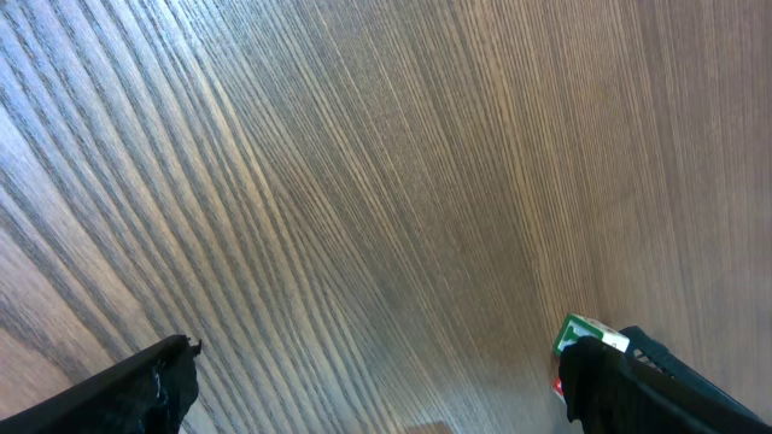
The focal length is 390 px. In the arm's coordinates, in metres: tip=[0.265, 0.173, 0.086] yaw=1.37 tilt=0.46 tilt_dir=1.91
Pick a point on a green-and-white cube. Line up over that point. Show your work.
Green-and-white cube: pixel (580, 326)
Going straight down, the gripper lands at: (301, 244)
Gap right in the image ≈ 0.187 m
Gap up in the image ≈ -0.076 m
Image right, in the arm's axes = (cos(yaw), sin(yaw)) = (cos(1.37), sin(1.37)) = (0.199, 0.980)
Image up, in the arm's axes = (-sin(yaw), cos(yaw)) = (-0.980, 0.199)
Move = gap right * image right + gap up * image up = 0.187 * (0.199, 0.980) + (-0.076) * (-0.980, 0.199) = (0.112, 0.168) m
Goal = tip + move = (0.265, 0.173) + (0.112, 0.168) = (0.377, 0.341) m
Distance to move = sqrt(0.112^2 + 0.168^2) = 0.202 m
Lined up already (within 0.02 m)? 0.202 >= 0.02, so no
